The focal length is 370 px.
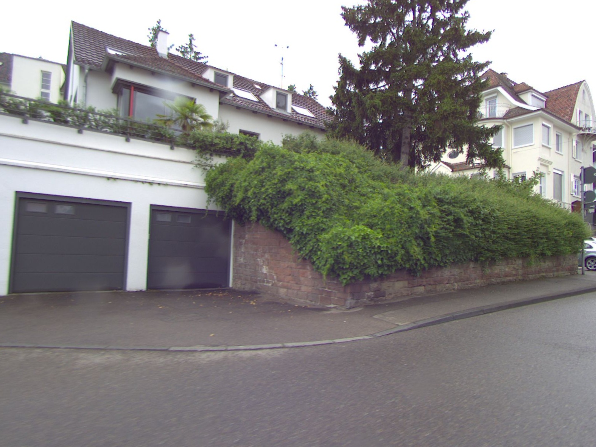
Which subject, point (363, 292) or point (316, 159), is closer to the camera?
point (363, 292)

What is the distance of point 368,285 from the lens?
7.83 meters

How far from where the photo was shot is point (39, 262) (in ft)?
29.5

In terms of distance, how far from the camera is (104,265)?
32.4 feet

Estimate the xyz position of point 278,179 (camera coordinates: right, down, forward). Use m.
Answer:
(-0.47, -0.99, 8.84)

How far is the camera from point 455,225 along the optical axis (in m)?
8.89

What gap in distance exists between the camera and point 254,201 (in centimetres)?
889

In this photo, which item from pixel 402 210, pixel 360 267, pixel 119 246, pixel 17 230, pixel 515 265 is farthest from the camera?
pixel 515 265

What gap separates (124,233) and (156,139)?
9.36 ft

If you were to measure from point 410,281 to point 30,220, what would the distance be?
9259mm

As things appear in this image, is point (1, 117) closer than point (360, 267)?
No

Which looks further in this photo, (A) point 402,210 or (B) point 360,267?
(A) point 402,210

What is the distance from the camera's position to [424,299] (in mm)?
7882

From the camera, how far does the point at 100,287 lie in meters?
9.78

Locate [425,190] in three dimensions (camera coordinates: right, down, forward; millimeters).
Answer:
(2950, -742, 8782)

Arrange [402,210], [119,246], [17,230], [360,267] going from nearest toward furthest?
[360,267] → [402,210] → [17,230] → [119,246]

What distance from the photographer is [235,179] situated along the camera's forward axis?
9.69m

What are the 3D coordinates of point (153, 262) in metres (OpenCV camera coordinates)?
(-4.20, 1.08, 10.65)

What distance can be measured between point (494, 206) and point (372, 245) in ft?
15.7

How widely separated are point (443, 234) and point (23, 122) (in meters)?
10.6

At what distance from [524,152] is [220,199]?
91.6 feet

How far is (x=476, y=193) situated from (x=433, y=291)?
3.19 meters

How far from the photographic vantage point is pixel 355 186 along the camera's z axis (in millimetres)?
9300
